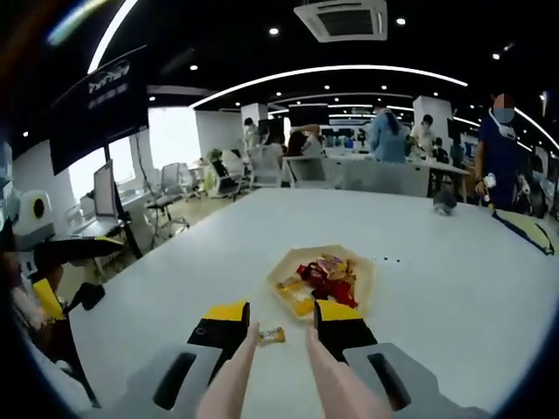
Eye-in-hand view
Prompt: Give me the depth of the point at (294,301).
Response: 29.0 centimeters or so.

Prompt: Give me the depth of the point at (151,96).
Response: 279.9 centimeters or so.

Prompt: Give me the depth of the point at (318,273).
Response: 33.6 centimeters or so.

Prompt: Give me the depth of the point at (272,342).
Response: 23.8 centimeters or so.

